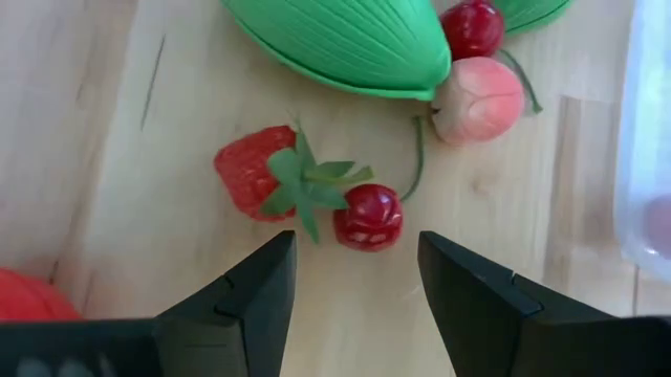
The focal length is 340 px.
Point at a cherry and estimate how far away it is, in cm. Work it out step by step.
Location: (368, 218)
Opposite edges: (332, 218), (403, 218)
Size in pixels = 403 - 332 = 71 px
Physical size ≈ 2.4 cm
Distance from the camera = focal length * physical size / size in pixels = 340 * 2.4 / 71 = 11.5 cm
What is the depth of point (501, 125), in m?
0.118
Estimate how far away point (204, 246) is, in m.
0.123
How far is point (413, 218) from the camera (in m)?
0.134
